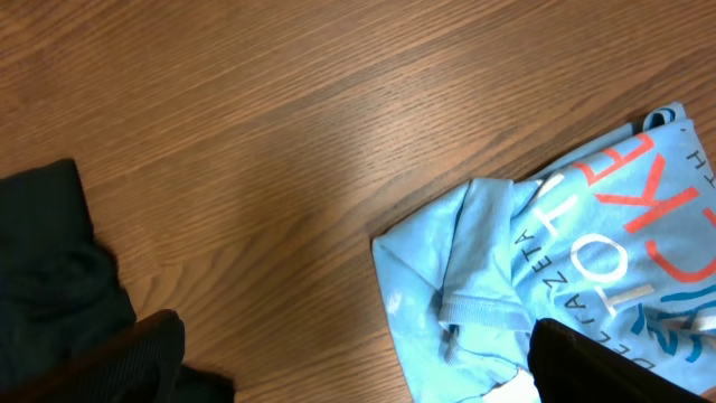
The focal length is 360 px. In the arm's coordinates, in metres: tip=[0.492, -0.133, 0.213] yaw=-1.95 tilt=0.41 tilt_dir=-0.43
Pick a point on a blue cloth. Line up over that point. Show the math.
Blue cloth: at (575, 245)
Going straight down, the gripper lands at: (353, 229)
Offset right in the image ≈ 0.183 m
Offset up in the image ≈ -0.010 m
Image right, in the arm's axes = (cos(yaw), sin(yaw)) = (cos(-1.95), sin(-1.95)) = (-0.370, -0.929)
Image up, in the arm's axes = (-sin(yaw), cos(yaw)) = (0.929, -0.370)
Move = offset right · image right + offset up · image up = 0.183 · (-0.370, -0.929) + (-0.010) · (0.929, -0.370) = (-0.077, -0.166) m
Target = tip + move = (0.492, -0.133) + (-0.077, -0.166) = (0.415, -0.299) m
Length of the move = √((-0.077)² + (-0.166)²) = 0.183 m
Lined up already (within 0.02 m)? 0.183 ≥ 0.02, so no
